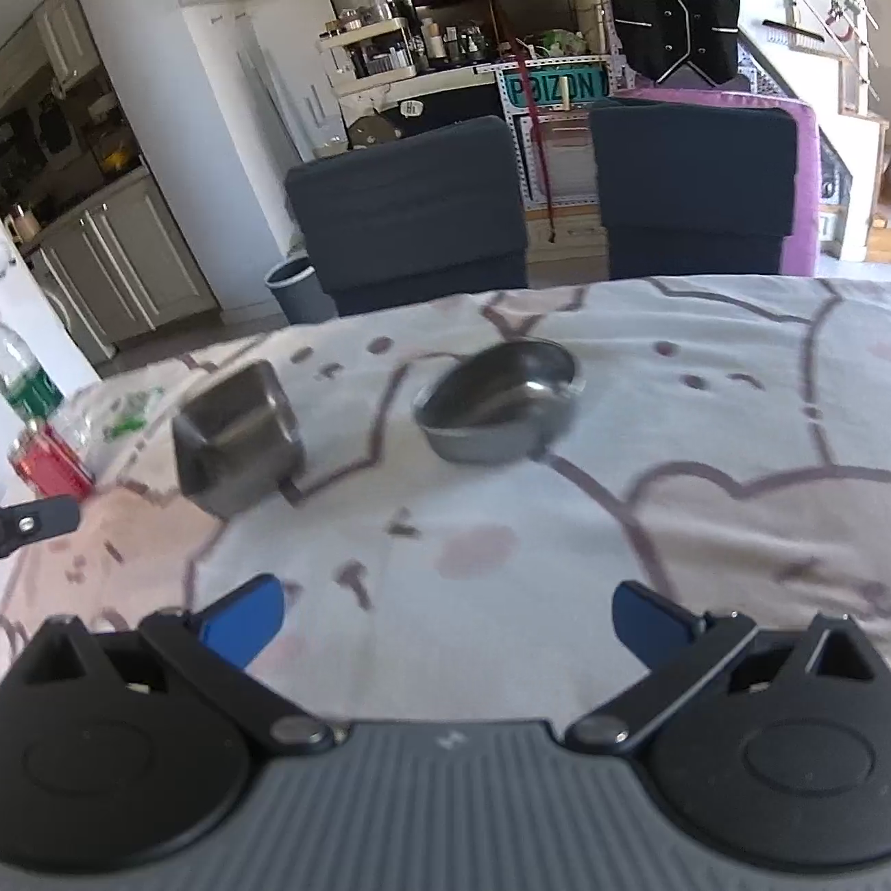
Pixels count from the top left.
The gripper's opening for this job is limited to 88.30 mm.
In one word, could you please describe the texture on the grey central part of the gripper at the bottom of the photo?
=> Ribbed
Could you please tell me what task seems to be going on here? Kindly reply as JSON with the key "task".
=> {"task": "using a gripper to handle metal containers on a table"}
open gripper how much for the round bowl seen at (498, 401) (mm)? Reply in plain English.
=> The true width of the round bowl seen at (498, 401) is 111mm.
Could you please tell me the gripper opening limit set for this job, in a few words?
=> 88.30 mm
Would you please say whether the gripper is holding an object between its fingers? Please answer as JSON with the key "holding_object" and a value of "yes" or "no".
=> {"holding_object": "no"}
